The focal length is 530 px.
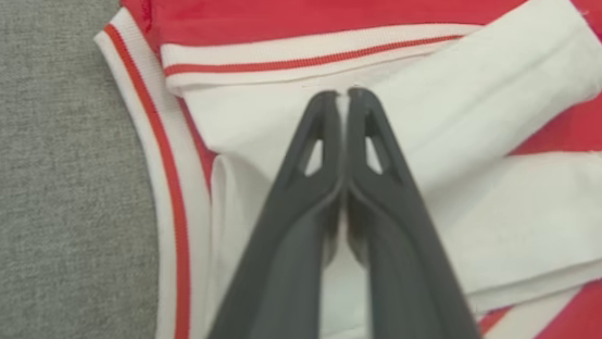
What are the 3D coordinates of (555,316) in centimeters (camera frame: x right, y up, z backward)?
(7.5, -4.3, -16.1)

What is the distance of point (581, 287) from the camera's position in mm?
166

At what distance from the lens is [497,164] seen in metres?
0.164

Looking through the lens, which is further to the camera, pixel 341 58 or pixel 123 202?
pixel 341 58

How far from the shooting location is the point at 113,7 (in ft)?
0.625

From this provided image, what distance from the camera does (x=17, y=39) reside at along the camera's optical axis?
176 millimetres

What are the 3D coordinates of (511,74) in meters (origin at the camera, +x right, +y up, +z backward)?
(0.061, 0.027, -0.150)

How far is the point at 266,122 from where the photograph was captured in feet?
0.543

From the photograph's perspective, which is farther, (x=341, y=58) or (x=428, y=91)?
(x=341, y=58)

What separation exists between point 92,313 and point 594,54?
0.167 metres

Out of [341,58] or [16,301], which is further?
[341,58]

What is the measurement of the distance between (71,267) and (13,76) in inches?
2.64

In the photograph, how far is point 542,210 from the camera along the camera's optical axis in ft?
0.522

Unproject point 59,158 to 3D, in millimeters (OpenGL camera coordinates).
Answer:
(-71, 4, -159)

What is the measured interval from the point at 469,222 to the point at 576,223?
0.033m

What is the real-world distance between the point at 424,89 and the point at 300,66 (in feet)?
0.170

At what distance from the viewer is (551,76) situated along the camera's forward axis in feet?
0.510

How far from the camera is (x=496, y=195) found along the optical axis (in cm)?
16.0

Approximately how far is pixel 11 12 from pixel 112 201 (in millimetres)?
83

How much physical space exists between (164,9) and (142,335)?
0.100m

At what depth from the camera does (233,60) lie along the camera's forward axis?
0.172 meters
